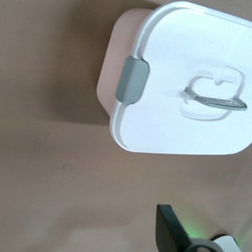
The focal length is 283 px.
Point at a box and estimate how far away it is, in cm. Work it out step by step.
Pixel: (205, 88)
Edges: (171, 154), (218, 11)
Size in pixels = √((218 - 171)² + (154 - 11)²) = 151 px
Actual size ≈ 23.6 cm
Distance = focal length × actual size / size in pixels = 283 × 23.6 / 151 = 44.2 cm
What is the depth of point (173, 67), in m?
0.404
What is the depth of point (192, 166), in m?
0.759
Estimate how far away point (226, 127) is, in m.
0.503
